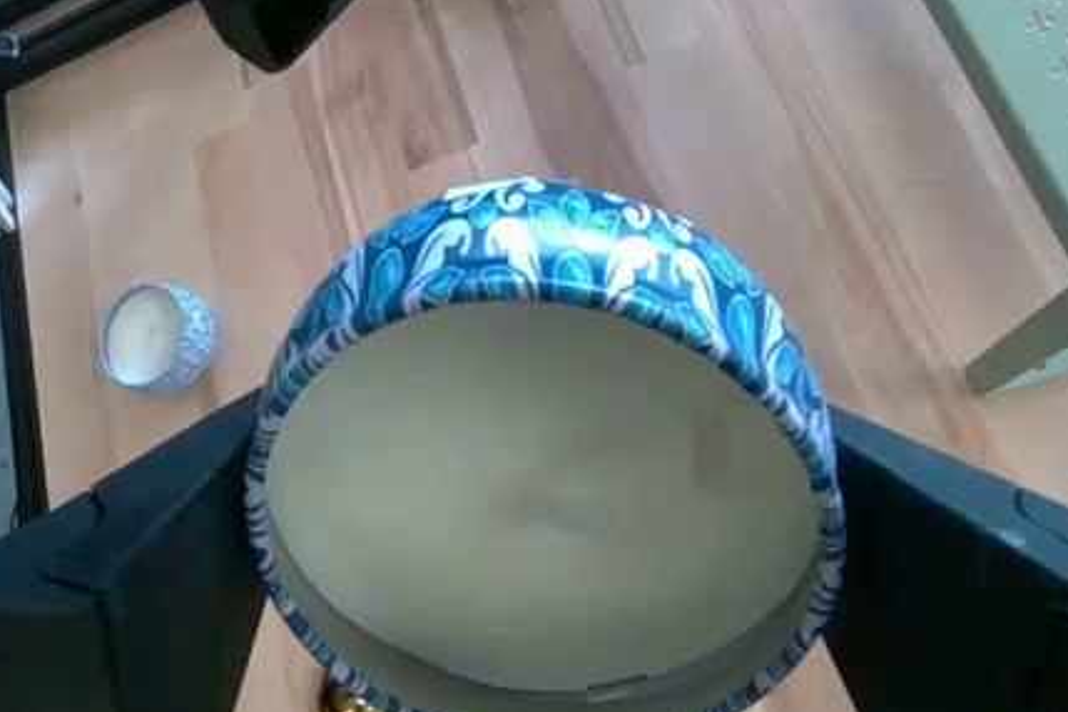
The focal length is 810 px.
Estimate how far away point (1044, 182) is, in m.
0.232
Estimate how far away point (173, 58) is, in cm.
54.3
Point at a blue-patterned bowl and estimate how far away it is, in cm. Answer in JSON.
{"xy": [551, 529], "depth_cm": 9.6}
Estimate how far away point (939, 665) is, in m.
0.073
